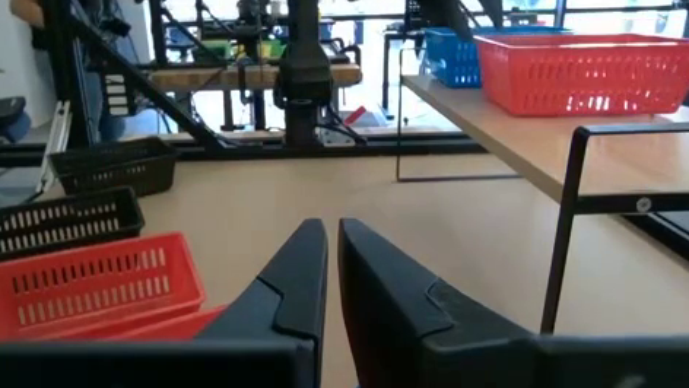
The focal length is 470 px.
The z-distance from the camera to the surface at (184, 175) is 674 mm.
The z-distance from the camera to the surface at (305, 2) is 665 mm.
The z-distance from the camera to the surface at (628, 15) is 3449 mm.
